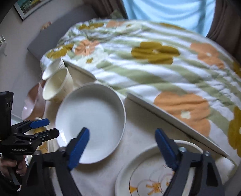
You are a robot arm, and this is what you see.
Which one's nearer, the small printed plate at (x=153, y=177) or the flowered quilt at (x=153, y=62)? the small printed plate
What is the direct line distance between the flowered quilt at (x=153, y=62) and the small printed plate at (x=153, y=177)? roughly 488 millimeters
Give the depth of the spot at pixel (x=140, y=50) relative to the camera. roughly 534 millimeters
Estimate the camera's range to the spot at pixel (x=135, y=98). roughly 180 millimeters
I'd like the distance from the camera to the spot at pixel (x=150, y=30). roughly 626 millimeters
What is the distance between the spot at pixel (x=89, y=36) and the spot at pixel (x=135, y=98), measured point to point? roughly 904 millimeters
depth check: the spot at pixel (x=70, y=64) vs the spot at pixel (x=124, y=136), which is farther the spot at pixel (x=70, y=64)
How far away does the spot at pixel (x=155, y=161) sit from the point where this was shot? roughly 137 millimeters
